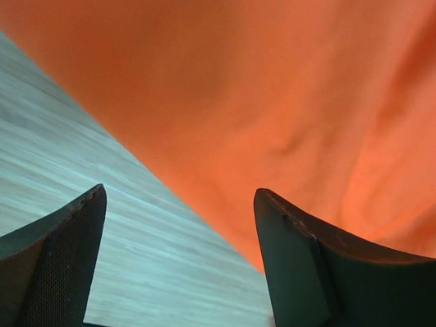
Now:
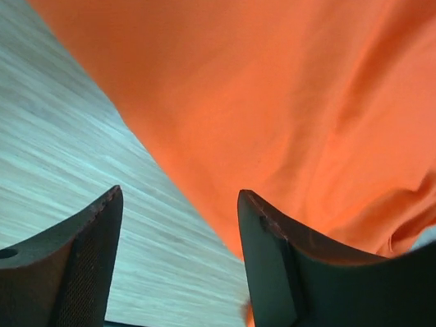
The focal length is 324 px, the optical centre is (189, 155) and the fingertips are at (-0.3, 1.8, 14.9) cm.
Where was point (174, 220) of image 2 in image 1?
[185, 231]
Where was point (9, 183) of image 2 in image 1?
out of view
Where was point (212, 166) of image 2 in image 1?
[222, 175]
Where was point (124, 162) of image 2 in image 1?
[120, 171]
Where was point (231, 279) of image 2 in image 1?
[256, 290]
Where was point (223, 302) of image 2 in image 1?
[249, 313]
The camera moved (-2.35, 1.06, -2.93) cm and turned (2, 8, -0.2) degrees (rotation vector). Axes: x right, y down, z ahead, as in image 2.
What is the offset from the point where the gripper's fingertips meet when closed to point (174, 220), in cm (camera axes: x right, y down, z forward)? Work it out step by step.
Same point in image 1: (185, 231)
Lens distortion: small
Corrected for the turn = (185, 231) rotated by (-2, -8, 0.2) degrees = (139, 244)
Parallax in x = 139 - 174 = -35 px
Pixels from centre = 139 - 189 = -50 px
Depth = (focal length * move right - pixels from centre * move ahead) / parallax = (324 * (-2.35) - (-50) * (-2.93)) / (-35) = (-761.4 - 146.5) / (-35) = -907.9 / (-35) = 25.9 cm
Right of the camera = (x - centre x) * depth / focal length = (174 - 189) * 25.9 / 324 = -1.2 cm
Down from the camera = (y - centre y) * depth / focal length = (220 - 155) * 25.9 / 324 = 5.2 cm
Offset = (right, down, depth) - fingertips = (-1.2, 5.2, 25.9) - (-0.3, 1.8, 14.9) = (-0.9, 3.4, 11.0) cm
Between the fingers? no
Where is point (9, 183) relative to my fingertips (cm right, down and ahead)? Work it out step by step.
Same point in image 1: out of view, so can't triangulate
Depth by eye: about 18.6 cm
Right of the camera: about -10.5 cm
Down from the camera: about 1.6 cm
Offset = (right, down, depth) - fingertips = (-10.5, 1.6, 18.6) - (-0.3, 1.8, 14.9) = (-10.2, -0.2, 3.7) cm
Between the fingers? no
